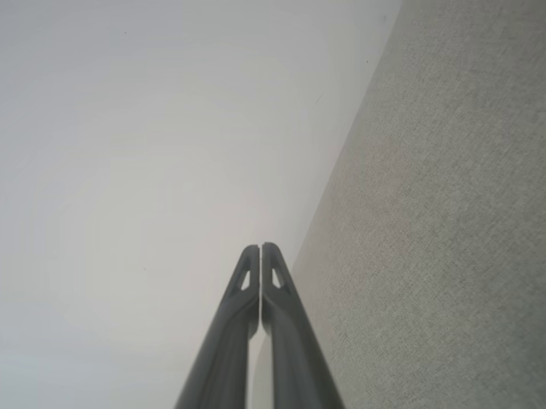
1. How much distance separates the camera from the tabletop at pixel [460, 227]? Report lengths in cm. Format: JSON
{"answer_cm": 18.1}
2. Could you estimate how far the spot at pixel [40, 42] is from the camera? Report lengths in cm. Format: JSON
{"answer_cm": 44.0}
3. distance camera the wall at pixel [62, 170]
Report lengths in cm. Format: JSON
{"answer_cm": 55.9}
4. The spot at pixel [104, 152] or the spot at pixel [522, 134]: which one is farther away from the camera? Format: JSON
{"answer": "spot at pixel [104, 152]"}
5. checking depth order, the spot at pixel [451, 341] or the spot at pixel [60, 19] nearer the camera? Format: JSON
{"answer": "spot at pixel [451, 341]"}
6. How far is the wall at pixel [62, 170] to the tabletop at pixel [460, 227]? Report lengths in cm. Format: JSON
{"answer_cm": 68.6}
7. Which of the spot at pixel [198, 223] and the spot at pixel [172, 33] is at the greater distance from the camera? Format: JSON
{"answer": "spot at pixel [198, 223]"}
